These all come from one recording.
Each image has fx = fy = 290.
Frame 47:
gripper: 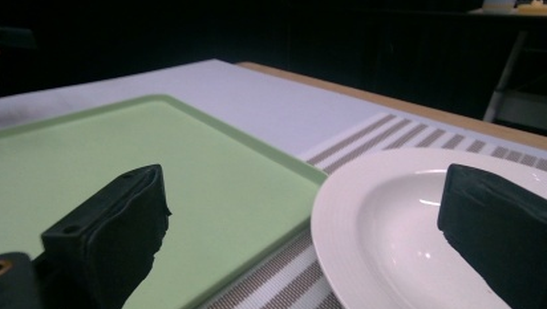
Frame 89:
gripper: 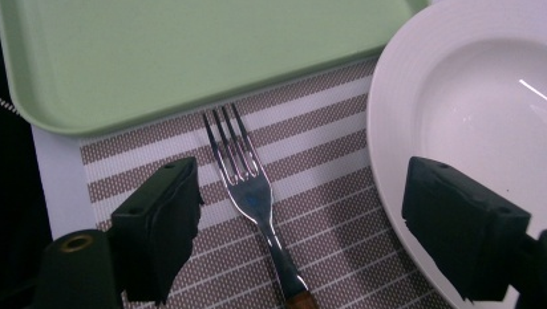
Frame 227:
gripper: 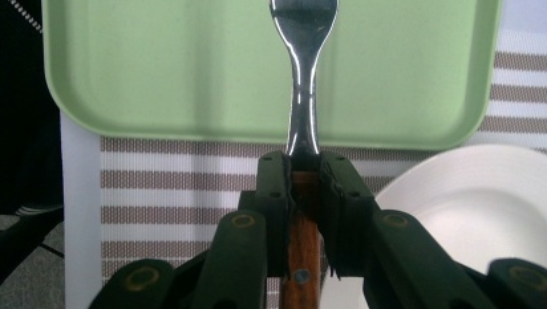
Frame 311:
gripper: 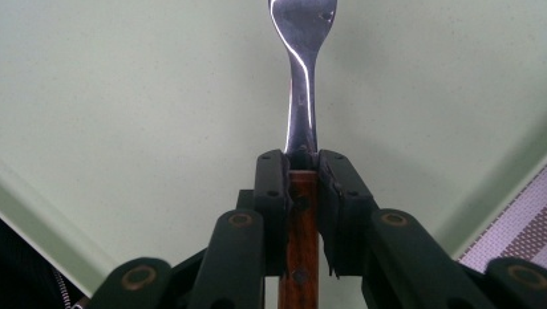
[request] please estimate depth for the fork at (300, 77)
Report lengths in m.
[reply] Roughly 0.094 metres.
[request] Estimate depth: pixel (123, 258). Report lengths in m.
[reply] Roughly 0.166 metres.
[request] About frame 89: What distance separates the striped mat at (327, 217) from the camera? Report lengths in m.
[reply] Roughly 0.163 metres.
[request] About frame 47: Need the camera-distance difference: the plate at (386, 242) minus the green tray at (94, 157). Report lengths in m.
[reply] Roughly -0.123 metres.
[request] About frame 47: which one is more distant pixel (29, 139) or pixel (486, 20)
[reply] Pixel (486, 20).
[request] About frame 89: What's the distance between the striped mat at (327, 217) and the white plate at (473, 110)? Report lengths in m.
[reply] Roughly 0.123 metres.
